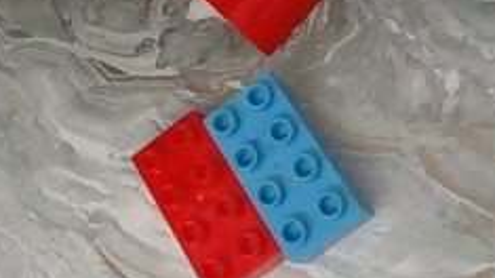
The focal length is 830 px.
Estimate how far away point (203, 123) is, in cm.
30.9
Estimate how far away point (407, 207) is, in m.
0.297
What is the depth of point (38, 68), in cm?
36.1
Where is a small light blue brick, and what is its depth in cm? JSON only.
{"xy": [283, 167], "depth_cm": 29.5}
